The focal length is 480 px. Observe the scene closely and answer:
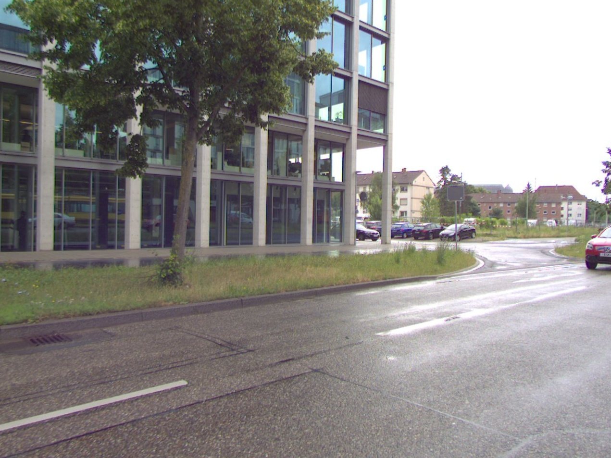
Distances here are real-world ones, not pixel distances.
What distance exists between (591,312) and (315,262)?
828cm

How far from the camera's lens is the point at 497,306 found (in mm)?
9008

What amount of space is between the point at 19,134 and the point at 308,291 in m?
17.1

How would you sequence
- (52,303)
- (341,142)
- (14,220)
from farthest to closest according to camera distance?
(341,142)
(14,220)
(52,303)

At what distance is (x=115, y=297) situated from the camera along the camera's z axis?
7870 mm

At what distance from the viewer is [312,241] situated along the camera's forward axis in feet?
94.1

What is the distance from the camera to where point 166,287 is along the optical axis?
9.26 meters

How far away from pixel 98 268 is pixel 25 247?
1009cm

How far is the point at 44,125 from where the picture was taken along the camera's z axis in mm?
17536

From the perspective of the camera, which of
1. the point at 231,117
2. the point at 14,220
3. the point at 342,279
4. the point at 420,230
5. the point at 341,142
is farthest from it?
the point at 420,230

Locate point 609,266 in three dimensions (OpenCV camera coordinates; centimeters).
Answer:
(1117, 130, 1900)

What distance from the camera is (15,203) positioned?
65.8 feet

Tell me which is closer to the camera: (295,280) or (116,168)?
(295,280)

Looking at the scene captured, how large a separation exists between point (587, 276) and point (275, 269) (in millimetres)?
9181

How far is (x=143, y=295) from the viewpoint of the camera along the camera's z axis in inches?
330

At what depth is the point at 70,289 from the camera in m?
8.97

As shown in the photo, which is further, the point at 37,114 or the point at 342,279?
the point at 37,114

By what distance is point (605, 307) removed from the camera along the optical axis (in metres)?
9.29

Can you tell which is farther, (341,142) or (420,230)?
(420,230)

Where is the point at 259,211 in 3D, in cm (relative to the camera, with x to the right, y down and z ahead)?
(-250, -93, 2568)

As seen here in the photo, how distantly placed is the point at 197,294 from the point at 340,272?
5209 mm

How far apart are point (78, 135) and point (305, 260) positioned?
8.25 meters

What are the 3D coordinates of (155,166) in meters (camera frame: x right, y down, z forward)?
(-7.44, -3.00, 23.08)
